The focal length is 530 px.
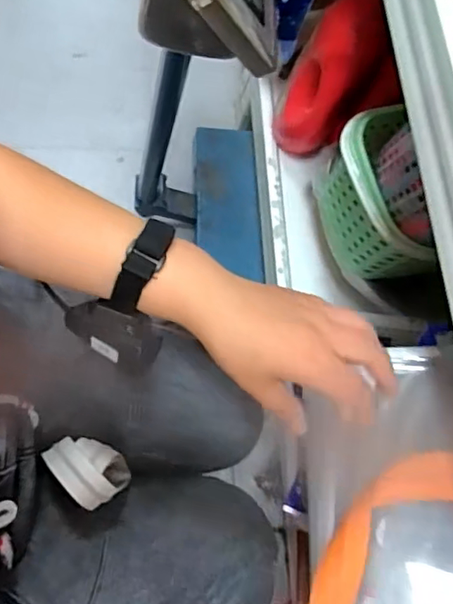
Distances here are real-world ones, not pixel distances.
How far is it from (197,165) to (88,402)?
64.2 cm

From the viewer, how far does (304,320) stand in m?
0.39

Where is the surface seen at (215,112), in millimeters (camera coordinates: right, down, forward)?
(-34, -423, 1129)

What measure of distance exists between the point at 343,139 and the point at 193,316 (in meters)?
0.40

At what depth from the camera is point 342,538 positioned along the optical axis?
464mm

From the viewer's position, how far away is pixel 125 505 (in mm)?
498

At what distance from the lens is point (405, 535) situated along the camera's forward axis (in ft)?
1.54

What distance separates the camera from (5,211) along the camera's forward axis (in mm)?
334

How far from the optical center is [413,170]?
22.49 inches

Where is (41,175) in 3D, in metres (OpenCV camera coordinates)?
(-0.135, -0.094, 0.355)

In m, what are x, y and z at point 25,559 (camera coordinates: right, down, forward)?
(-0.166, 0.199, 0.435)

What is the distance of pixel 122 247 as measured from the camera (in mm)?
358

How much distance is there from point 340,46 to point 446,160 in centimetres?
27.1

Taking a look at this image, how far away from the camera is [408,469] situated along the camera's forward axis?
474 mm

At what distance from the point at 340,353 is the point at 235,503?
0.24 meters

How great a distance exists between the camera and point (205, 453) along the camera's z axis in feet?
1.80

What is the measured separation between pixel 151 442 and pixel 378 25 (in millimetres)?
548
